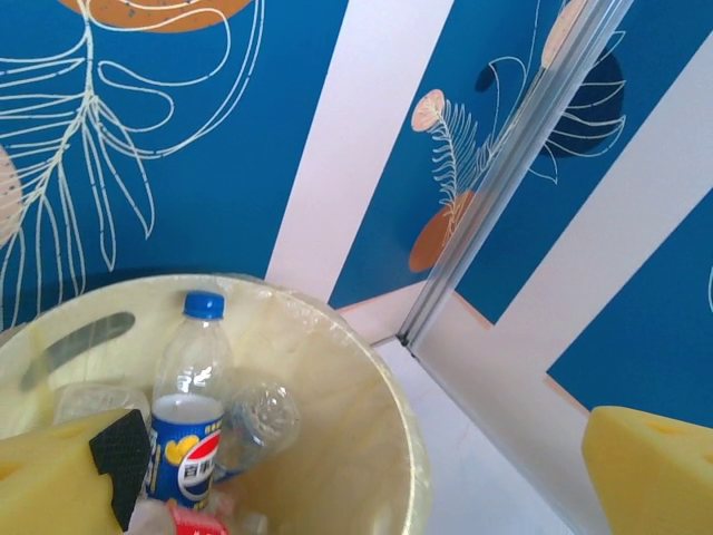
Question: Could you tell me how far apart the bin seen at (368, 424) and the spot at (482, 97) really are?
1) 24.9 cm 2) 68.0 cm 3) 41.2 cm
Answer: 3) 41.2 cm

Question: If I'm looking through this camera, how far away is the bin seen at (368, 424)?
1) 34.3 cm 2) 62.5 cm
Answer: 1) 34.3 cm

Question: What's the distance between the blue-capped cola bottle seen at (195, 412) and the spot at (57, 265)?
1) 4.6 cm 2) 15.1 cm 3) 10.2 cm 4) 6.9 cm
Answer: 2) 15.1 cm

Question: How far off is the blue-capped cola bottle seen at (195, 412) from whoever took this picture?
1) 33.6 cm 2) 16.2 cm 3) 144.6 cm 4) 69.7 cm
Answer: 1) 33.6 cm

Question: So how far away from us is the spot at (383, 239) in this picture?
1) 60.4 cm 2) 85.4 cm
Answer: 1) 60.4 cm

